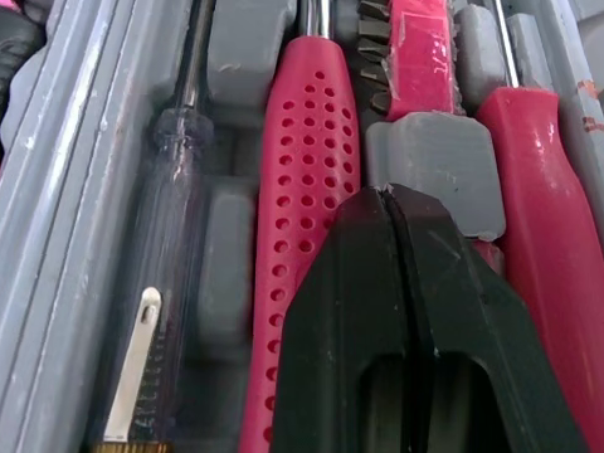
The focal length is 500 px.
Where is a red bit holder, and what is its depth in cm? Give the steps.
Position in the image: (418, 40)
Endpoints: (390, 47), (451, 48)
Apparent size = √((451 − 390)² + (48 − 47)²) = 61 px
Physical size ≈ 1.6 cm
Distance from the camera = focal length × physical size / apparent size = 500 × 1.6 / 61 = 13.1 cm
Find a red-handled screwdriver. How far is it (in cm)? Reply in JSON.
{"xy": [550, 230], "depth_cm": 10.9}
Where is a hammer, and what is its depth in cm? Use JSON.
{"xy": [312, 103], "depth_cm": 10.9}
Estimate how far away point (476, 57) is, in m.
0.13
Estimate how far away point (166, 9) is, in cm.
11.6
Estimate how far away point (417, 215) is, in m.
0.08
